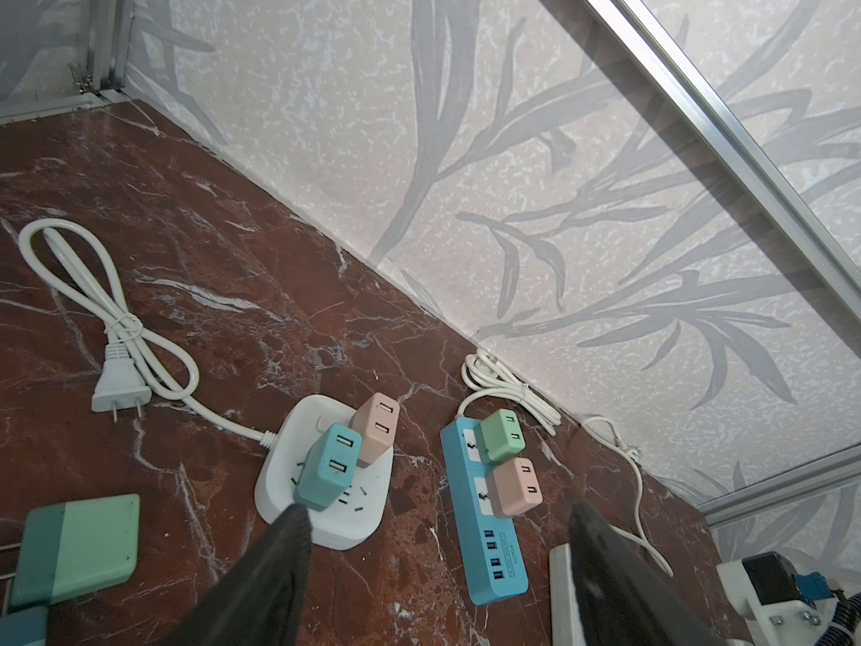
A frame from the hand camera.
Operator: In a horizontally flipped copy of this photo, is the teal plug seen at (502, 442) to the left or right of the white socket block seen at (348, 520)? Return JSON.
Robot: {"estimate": "left"}
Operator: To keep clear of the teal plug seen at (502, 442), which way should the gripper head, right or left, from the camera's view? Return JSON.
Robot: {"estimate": "left"}
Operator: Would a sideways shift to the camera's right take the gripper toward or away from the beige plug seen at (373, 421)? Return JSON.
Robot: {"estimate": "away from"}
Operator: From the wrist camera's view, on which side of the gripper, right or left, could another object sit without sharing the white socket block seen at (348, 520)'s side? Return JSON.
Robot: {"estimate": "right"}
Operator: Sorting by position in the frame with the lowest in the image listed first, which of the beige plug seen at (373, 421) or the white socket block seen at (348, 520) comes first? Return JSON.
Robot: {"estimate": "the white socket block"}
